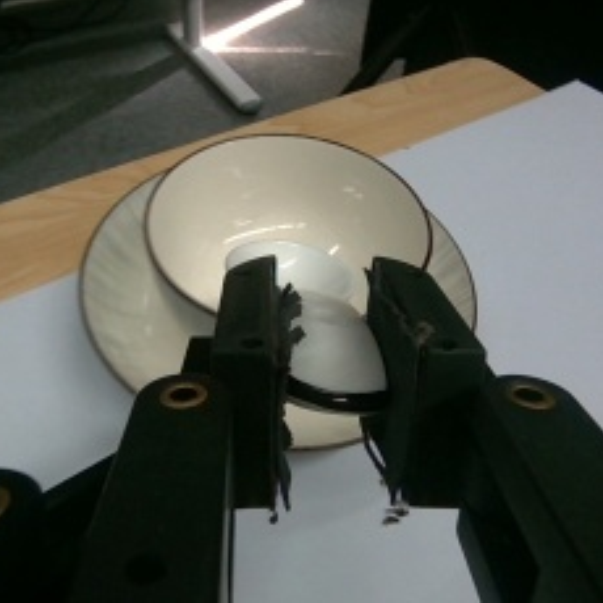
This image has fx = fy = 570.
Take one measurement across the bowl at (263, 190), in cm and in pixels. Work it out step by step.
Physical size ≈ 11.4 cm
Edges: (145, 222), (428, 222)
Size in pixels = 428 − 145 = 283 px
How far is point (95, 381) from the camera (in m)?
0.255
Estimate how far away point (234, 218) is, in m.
0.264
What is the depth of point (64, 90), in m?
1.571
